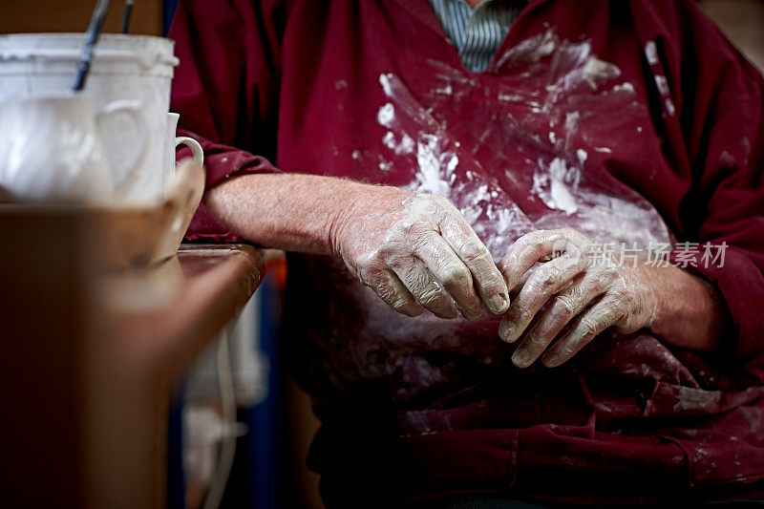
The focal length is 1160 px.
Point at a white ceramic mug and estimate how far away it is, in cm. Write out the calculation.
Pixel: (174, 146)
Edge pixels: (166, 188), (179, 115)
Size in pixels = √((179 - 166)² + (188 - 115)²) = 74 px
Real size ≈ 7.7 cm
Distance from the camera = focal length · real size / size in pixels = 1160 · 7.7 / 74 = 120.7 cm
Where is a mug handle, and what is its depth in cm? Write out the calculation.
Pixel: (141, 137)
Edge pixels: (123, 100), (132, 183)
Size in pixels = √((132 - 123)² + (183 - 100)²) = 83 px
Real size ≈ 7.7 cm
Distance from the camera = focal length · real size / size in pixels = 1160 · 7.7 / 83 = 107.6 cm
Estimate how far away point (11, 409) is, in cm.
85.6
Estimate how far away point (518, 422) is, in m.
1.58
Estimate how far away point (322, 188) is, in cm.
149.6
